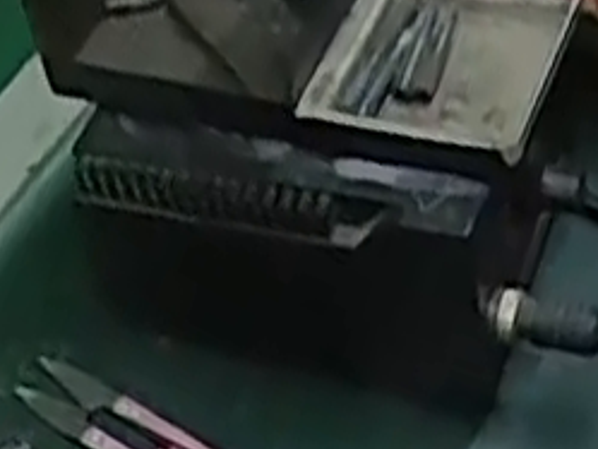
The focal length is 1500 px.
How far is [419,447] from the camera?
0.509m

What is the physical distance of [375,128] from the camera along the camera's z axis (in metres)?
0.461

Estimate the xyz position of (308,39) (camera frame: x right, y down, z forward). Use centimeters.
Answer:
(0.3, -5.7, 46.2)

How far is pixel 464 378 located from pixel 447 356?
0.045ft

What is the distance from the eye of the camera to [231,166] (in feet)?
1.572

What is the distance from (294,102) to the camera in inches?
18.53

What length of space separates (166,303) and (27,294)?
0.053 m

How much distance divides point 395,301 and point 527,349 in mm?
52

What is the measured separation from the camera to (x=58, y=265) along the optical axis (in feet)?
1.699

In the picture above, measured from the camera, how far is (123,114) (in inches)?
19.66

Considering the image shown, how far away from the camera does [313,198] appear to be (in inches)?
18.38

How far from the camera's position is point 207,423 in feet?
1.672

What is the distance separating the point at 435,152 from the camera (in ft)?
1.478

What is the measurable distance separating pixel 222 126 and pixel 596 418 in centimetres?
15.8

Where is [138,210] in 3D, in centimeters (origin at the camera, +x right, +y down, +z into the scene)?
(-5.3, -0.5, 49.1)

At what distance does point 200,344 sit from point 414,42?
127 mm

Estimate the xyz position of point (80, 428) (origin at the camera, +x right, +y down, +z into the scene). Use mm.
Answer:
(-76, 71, 516)
